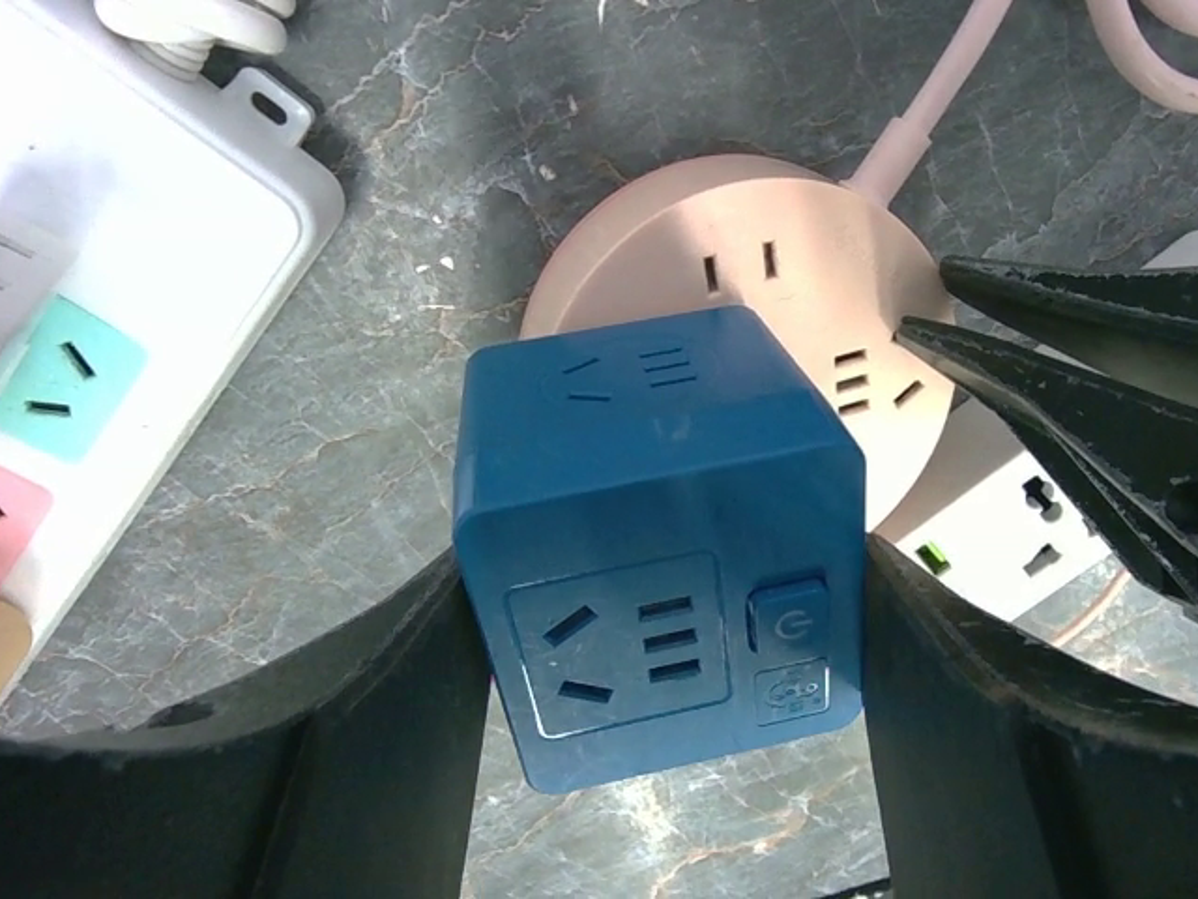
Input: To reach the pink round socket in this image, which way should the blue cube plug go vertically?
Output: Up
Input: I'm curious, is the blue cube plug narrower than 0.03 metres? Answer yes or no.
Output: No
